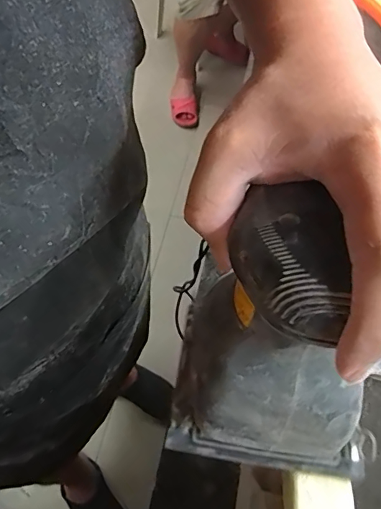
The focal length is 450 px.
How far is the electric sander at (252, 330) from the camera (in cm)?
23.2
